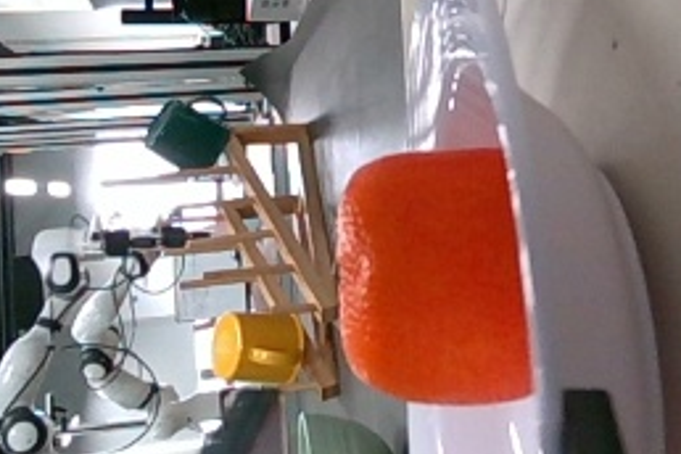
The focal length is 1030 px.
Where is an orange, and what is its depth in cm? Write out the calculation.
Position in the image: (431, 252)
Edge pixels: (422, 155), (440, 402)
Apparent size = √((440 - 422)² + (402 - 155)²) = 248 px
Real size ≈ 6.0 cm
Distance = focal length · real size / apparent size = 1030 · 6.0 / 248 = 24.9 cm
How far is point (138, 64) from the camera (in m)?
1.435
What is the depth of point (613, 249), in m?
0.196
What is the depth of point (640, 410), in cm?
18.0
